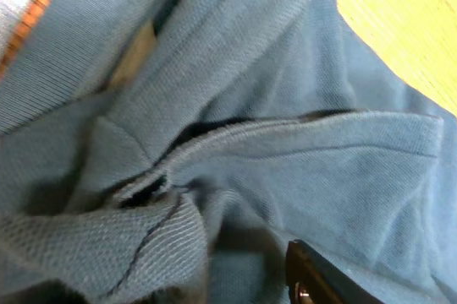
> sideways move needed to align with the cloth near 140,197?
2.6 centimetres left or so.
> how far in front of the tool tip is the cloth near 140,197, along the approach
About 0.6 centimetres, forward only.
